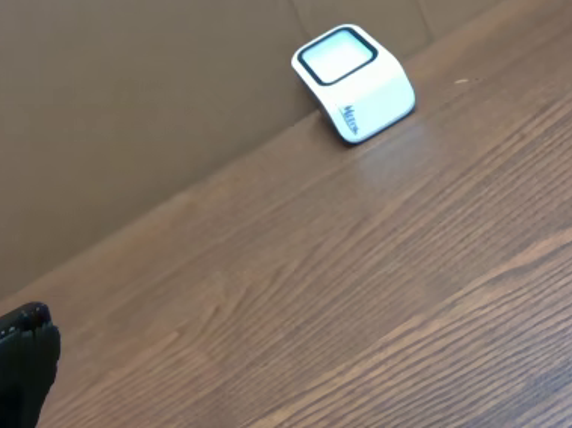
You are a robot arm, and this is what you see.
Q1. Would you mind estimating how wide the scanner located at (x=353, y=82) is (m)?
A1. 0.090m

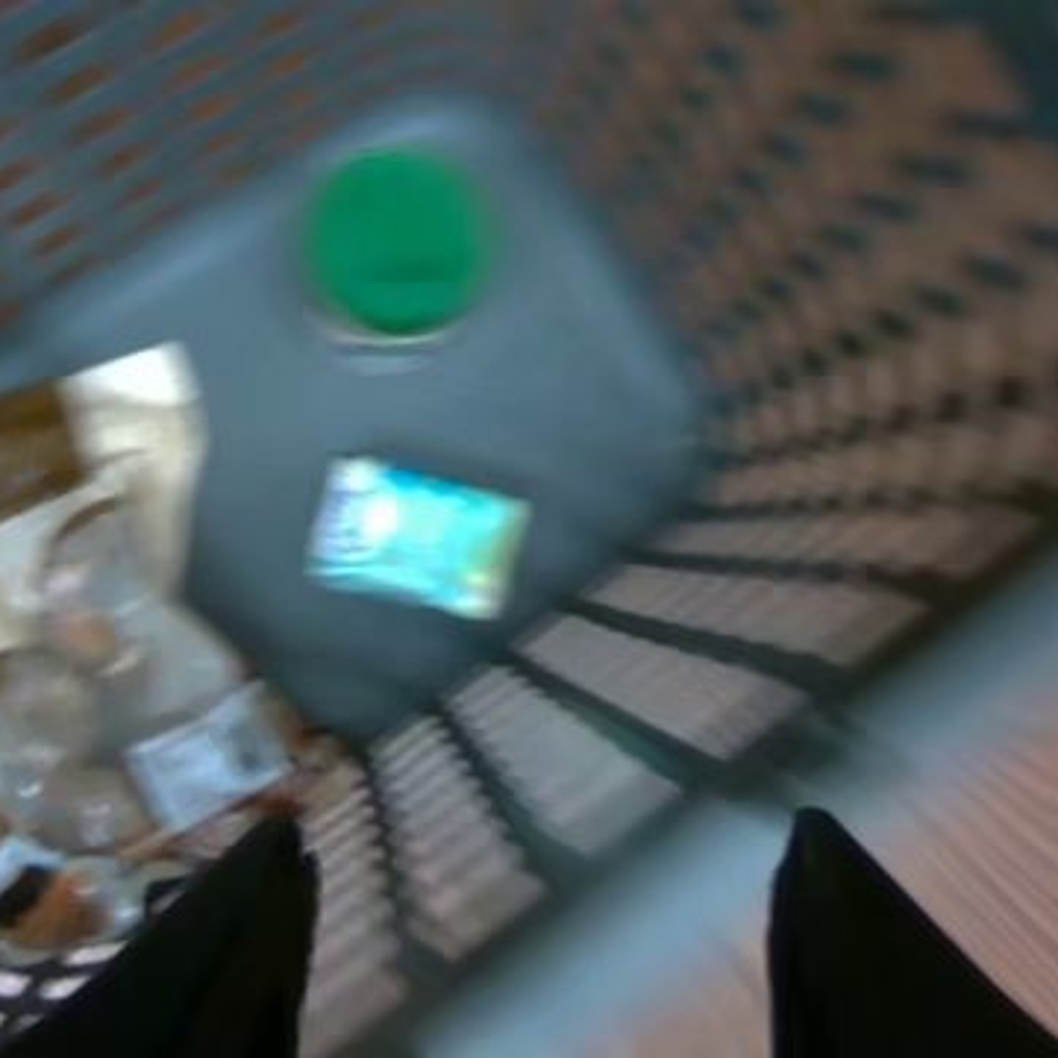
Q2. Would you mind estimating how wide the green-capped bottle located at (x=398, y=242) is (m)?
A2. 0.071m

